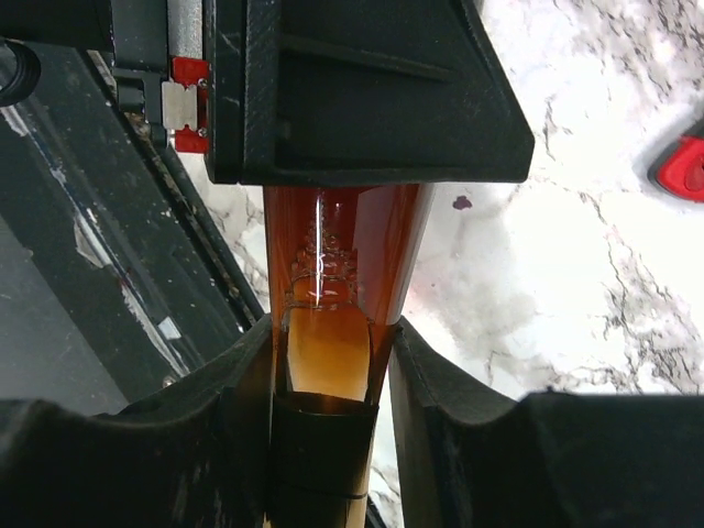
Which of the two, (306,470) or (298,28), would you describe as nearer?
(298,28)

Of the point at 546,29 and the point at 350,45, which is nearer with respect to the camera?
the point at 350,45

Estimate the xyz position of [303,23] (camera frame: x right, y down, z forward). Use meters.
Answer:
(-0.010, -0.046, 0.081)

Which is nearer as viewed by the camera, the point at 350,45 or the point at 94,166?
the point at 350,45

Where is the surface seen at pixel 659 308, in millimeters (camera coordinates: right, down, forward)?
(159, 22, 223)

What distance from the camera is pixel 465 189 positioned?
228 mm

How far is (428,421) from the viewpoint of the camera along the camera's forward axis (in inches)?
2.46

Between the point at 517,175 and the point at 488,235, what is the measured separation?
12.0cm

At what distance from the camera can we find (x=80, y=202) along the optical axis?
0.29m

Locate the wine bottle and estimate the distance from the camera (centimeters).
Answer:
(329,275), 11.2 centimeters

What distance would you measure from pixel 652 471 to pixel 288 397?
100 mm

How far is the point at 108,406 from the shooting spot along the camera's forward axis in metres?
0.33

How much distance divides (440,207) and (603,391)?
0.14 m

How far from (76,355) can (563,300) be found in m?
0.34

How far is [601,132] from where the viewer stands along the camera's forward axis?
8.11 inches

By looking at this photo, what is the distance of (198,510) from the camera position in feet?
0.22

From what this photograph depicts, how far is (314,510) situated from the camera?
0.12 meters

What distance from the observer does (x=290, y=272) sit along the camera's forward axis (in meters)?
0.12
